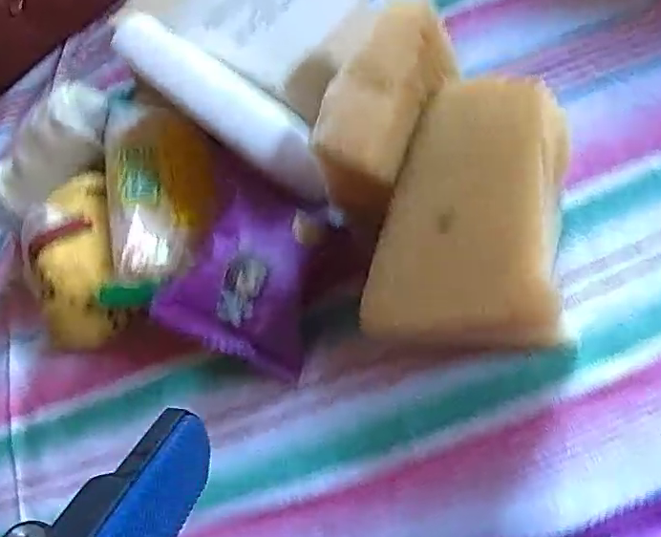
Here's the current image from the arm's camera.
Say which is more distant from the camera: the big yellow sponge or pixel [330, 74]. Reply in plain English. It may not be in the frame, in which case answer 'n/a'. pixel [330, 74]
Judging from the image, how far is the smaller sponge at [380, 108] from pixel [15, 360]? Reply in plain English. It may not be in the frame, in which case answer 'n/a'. About 22.3 cm apart.
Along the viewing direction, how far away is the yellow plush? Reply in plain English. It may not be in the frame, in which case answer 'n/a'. Maybe 21.5 cm.
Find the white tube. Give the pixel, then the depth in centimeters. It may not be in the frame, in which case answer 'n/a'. [221, 98], 19.4 cm
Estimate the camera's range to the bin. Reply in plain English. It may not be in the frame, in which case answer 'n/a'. n/a
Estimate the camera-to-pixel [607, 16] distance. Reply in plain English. 22.4 cm, roughly.
